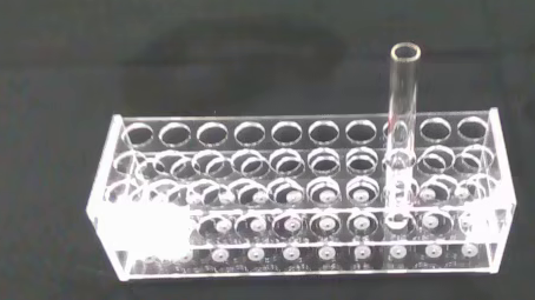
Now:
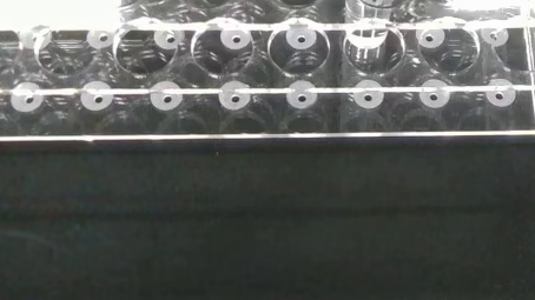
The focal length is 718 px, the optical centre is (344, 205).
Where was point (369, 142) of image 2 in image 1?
[400, 275]
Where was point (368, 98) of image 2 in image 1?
[398, 253]
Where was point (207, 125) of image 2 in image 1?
[313, 268]
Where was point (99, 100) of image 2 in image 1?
[256, 256]
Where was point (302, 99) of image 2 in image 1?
[362, 254]
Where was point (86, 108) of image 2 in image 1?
[250, 259]
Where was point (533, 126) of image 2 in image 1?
[487, 267]
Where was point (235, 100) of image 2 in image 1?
[326, 255]
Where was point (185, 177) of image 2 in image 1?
[301, 294]
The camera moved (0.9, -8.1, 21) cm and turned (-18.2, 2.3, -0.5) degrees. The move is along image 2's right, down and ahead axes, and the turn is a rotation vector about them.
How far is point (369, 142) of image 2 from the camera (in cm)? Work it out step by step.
Match in image 1: (400, 275)
Lens distortion: small
With the camera's turn undone = (400, 275) rotated by (18.2, -2.3, 0.5) degrees = (372, 45)
Disparity in y = 45 - 142 = -97 px
Pixels from centre = 45 - 205 = -160 px
Depth = (focal length * move down - pixels from centre * move ahead) / disparity = (718 * (-8.1) - (-160) * 21) / (-97) = (-5815.8 - (-3360)) / (-97) = -2455.8 / (-97) = 25.3 cm
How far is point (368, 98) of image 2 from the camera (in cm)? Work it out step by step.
Match in image 1: (398, 253)
Lens distortion: small
With the camera's turn undone = (398, 253) rotated by (18.2, -2.3, 0.5) degrees = (371, 21)
Disparity in y = 21 - 98 = -77 px
Pixels from centre = 21 - 205 = -184 px
Depth = (focal length * move down - pixels from centre * move ahead) / disparity = (718 * (-8.1) - (-184) * 21) / (-77) = (-5815.8 - (-3864)) / (-77) = -1951.8 / (-77) = 25.3 cm
